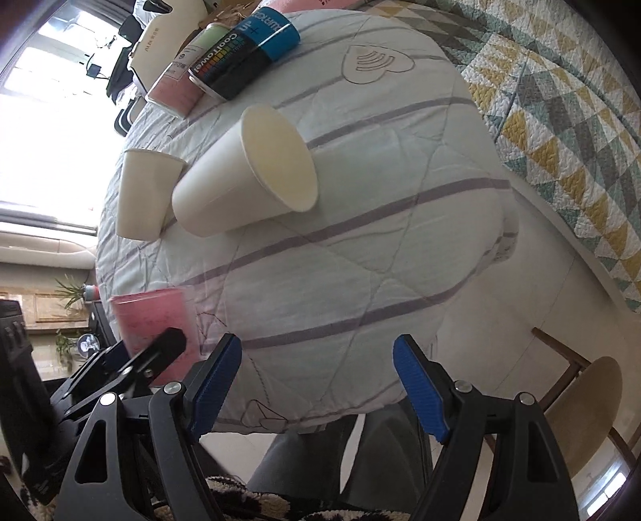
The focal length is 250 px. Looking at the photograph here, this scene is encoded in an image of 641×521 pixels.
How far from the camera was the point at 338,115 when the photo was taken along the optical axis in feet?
0.509

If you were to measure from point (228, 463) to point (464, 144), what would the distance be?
1.577m

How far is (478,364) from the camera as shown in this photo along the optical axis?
0.665 metres

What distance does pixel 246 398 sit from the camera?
0.172m

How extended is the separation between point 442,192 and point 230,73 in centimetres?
21.6

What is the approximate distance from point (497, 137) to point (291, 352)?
66.5 centimetres

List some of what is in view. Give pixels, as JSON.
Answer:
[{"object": "wooden stool", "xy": [581, 413]}]

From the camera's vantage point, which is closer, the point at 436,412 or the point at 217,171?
the point at 436,412

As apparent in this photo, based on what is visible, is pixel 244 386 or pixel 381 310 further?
pixel 244 386

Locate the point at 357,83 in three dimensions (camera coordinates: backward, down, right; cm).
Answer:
(-15.1, -15.2, 3.3)

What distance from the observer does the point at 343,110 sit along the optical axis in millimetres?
154

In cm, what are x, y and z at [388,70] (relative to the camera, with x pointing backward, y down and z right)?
(-14.1, -16.4, 5.8)

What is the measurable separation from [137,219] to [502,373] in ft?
3.328

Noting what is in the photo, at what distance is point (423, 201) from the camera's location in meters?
0.134

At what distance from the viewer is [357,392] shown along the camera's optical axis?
15.1 centimetres

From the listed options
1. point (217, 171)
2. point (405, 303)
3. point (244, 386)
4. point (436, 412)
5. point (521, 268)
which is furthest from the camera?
point (521, 268)

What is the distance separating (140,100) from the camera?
97.2 cm

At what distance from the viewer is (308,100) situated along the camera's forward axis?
0.545ft
